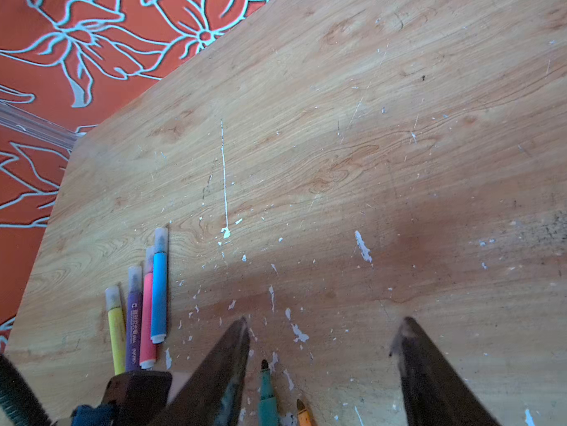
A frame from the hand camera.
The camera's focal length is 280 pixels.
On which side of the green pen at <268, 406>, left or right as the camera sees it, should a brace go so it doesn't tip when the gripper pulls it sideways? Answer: right
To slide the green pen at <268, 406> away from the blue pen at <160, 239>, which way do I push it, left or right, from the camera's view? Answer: right
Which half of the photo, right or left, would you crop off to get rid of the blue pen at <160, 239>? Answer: left
